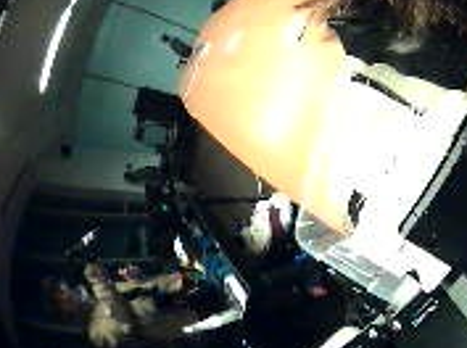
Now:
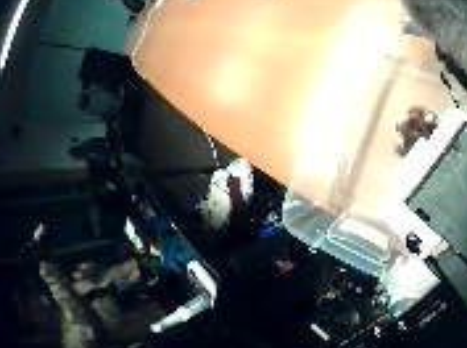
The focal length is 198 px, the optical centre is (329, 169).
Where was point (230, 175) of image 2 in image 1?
[272, 206]
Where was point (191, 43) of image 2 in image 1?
[235, 91]
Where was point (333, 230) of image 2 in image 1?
[337, 247]
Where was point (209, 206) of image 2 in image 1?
[251, 232]
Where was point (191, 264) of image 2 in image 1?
[228, 278]
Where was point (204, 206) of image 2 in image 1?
[247, 232]
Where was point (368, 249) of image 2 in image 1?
[364, 263]
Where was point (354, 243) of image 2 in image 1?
[353, 258]
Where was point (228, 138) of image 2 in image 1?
[266, 172]
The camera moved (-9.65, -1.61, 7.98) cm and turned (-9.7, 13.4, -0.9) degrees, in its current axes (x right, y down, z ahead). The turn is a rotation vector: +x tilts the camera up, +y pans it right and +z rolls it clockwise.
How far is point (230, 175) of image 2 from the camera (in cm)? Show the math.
Match in image 1: (272, 206)
Lens distortion: too large to triangulate
Estimated depth ≈ 123.9 cm
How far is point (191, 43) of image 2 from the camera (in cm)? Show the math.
Match in image 1: (235, 91)
Lens distortion: too large to triangulate
Estimated depth ≈ 78.6 cm
